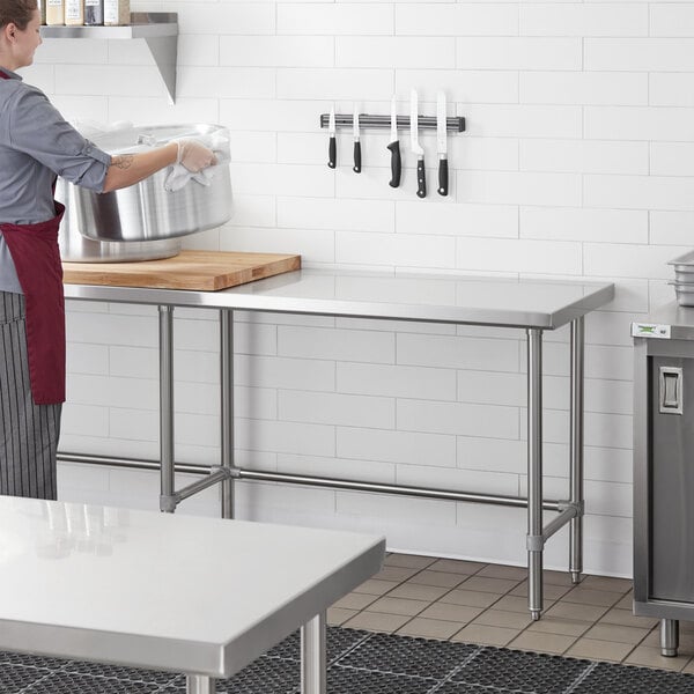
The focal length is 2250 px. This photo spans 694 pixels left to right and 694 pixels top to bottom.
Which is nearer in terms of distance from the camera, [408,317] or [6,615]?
[6,615]

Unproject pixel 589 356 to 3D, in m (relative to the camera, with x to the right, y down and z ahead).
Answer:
(0.76, 0.03, 7.02)

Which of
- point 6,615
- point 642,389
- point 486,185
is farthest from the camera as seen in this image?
point 486,185

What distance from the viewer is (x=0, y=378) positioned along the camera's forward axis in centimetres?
568

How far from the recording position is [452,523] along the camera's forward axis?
291 inches

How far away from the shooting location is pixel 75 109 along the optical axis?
7.81 meters

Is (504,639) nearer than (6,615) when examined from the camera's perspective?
No

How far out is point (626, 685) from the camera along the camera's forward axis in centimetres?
563

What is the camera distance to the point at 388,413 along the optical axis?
7412mm

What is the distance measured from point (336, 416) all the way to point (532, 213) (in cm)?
105

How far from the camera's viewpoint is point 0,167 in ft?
18.5

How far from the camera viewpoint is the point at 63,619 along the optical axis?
2.81 meters

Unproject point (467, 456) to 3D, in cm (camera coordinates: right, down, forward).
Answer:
(39, 36, 730)

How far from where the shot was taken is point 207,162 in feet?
21.2

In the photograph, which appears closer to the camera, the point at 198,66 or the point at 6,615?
the point at 6,615

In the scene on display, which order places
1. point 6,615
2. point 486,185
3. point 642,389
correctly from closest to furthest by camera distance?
point 6,615
point 642,389
point 486,185

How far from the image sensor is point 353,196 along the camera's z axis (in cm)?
731

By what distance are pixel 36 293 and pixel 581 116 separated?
1.91m

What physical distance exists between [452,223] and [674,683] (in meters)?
1.99

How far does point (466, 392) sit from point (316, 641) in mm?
3978

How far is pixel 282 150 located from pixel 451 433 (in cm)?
108

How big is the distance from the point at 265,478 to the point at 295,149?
110 centimetres

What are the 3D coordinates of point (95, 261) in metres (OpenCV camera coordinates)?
(-0.80, -0.27, 7.10)
